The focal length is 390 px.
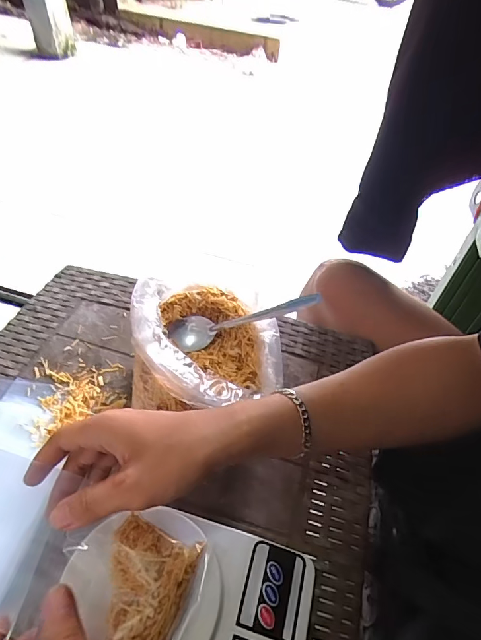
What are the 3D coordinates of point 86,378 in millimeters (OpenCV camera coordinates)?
(-170, 65, 432)

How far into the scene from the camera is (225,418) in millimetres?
263

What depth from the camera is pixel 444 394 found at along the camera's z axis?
0.304 metres

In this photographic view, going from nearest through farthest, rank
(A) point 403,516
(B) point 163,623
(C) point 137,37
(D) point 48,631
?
(D) point 48,631
(B) point 163,623
(A) point 403,516
(C) point 137,37

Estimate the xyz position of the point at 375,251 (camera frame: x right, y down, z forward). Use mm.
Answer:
(188, -95, 544)

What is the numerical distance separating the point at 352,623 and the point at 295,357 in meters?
0.252

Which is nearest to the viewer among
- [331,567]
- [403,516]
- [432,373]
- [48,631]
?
[48,631]

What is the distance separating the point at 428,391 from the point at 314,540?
0.166 meters

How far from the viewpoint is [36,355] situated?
1.466 ft

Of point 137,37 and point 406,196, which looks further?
point 137,37

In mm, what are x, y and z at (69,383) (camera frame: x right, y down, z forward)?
(-187, 69, 427)

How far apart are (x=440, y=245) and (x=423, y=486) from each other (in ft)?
3.160

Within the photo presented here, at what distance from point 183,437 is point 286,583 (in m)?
0.162

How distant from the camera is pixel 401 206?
0.488 meters

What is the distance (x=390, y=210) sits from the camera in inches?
19.36

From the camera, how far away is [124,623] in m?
0.254

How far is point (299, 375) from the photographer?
0.452m

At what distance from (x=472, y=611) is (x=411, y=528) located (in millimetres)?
100

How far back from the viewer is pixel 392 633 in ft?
1.248

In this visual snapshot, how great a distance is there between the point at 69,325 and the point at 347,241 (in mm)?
377

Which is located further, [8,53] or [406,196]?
[8,53]

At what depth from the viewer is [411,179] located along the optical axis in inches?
17.74

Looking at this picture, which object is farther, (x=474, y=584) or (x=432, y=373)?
(x=474, y=584)
